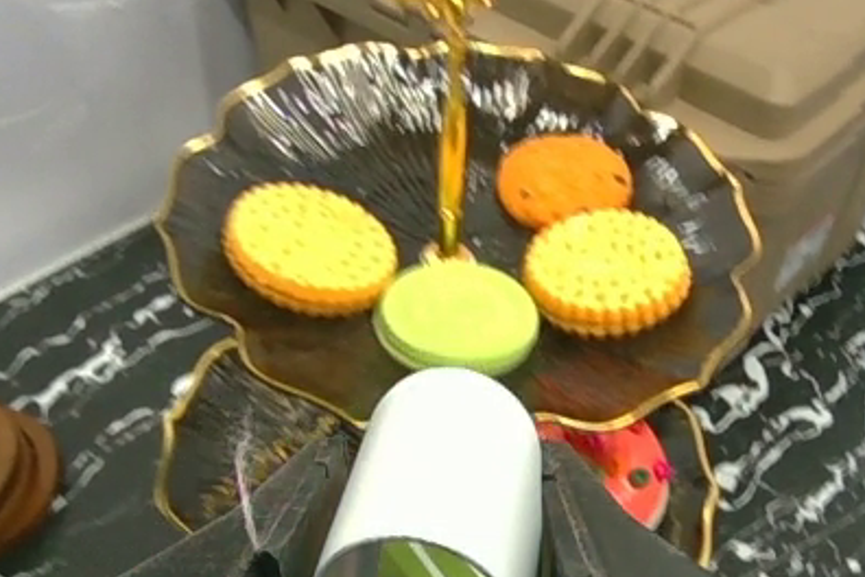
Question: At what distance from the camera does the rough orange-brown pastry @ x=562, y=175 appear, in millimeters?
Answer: Approx. 305 millimeters.

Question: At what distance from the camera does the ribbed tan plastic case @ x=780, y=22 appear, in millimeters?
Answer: Approx. 444 millimeters.

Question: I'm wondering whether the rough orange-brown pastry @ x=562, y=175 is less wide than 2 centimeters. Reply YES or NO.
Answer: NO.

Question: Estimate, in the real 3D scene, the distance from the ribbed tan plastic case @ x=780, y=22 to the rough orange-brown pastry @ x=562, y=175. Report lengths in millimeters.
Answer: Approx. 204 millimeters.

